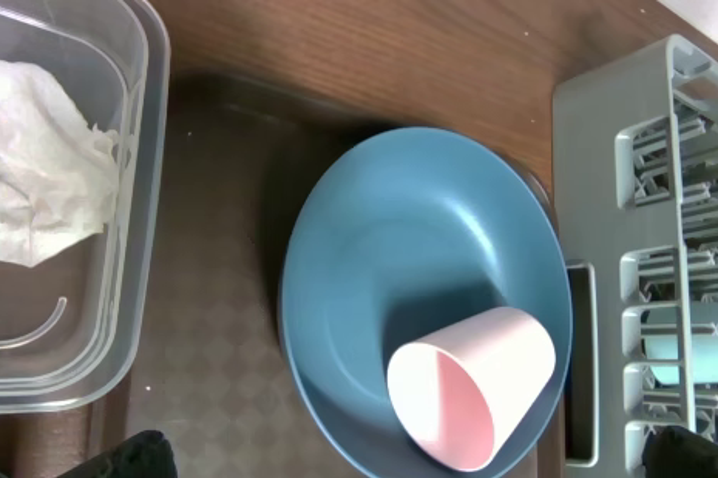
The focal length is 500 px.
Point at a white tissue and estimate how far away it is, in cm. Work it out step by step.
Pixel: (13, 170)
Edges: (13, 63), (13, 261)
Apparent size = 261 - 63 = 198 px
Actual size: about 6.5 cm
Distance from the camera = focal length * actual size / apparent size = 500 * 6.5 / 198 = 16.4 cm
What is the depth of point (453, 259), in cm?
34.2
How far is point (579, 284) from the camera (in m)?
0.39
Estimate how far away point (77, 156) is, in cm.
16.7
